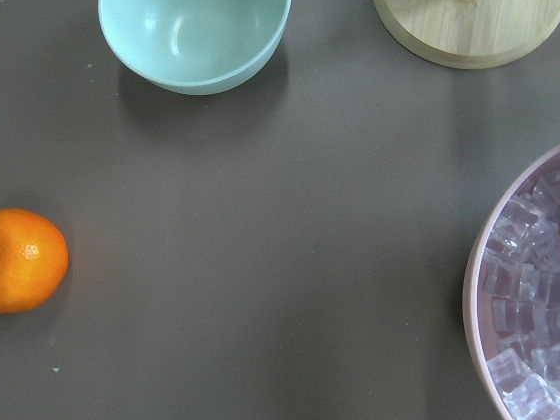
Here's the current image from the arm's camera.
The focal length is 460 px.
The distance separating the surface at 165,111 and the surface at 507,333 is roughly 292mm.
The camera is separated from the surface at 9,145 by 371mm.
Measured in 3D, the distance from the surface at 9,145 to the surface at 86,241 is 105mm.
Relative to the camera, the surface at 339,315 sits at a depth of 326mm.
